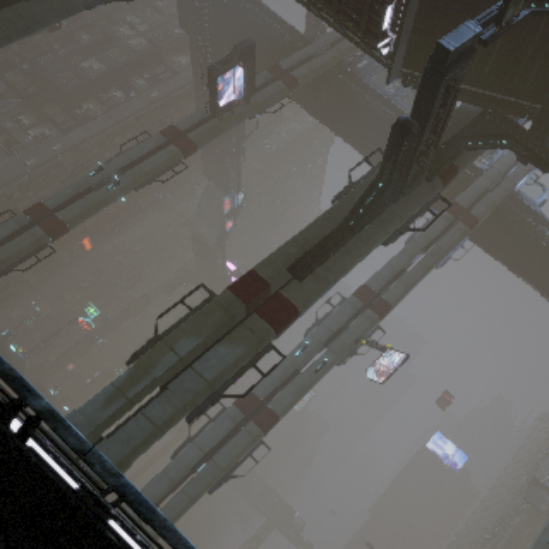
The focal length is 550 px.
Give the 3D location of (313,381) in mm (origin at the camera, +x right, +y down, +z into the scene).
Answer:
(2012, 5537, 27480)

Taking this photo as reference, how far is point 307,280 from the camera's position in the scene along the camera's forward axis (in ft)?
59.0

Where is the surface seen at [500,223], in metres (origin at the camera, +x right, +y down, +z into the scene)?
(16.06, -3.53, 37.90)

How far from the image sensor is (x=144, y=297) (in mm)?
77883

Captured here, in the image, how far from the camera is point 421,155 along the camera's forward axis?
1945 cm

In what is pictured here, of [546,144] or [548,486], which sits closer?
[546,144]

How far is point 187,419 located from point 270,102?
27.6 metres

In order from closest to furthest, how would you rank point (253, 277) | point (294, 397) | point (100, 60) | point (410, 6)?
point (253, 277)
point (410, 6)
point (294, 397)
point (100, 60)

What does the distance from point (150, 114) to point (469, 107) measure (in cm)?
4932

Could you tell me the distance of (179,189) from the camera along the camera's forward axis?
78557mm

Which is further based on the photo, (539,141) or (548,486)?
(548,486)

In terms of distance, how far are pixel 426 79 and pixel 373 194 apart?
152 inches

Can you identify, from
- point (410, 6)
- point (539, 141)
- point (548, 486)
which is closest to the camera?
point (410, 6)

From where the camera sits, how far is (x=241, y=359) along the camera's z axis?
54.0ft

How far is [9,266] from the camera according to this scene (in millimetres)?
30790

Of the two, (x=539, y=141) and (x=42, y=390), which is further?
(x=42, y=390)

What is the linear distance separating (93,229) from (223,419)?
4995cm

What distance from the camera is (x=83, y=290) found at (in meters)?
81.0

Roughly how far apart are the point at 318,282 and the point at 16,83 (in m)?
59.8

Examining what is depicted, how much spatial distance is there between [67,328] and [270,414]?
59335mm

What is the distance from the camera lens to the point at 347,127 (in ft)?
146

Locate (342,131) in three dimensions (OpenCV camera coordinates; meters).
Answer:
(5.65, -10.97, 45.26)

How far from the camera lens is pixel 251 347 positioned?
1661 cm
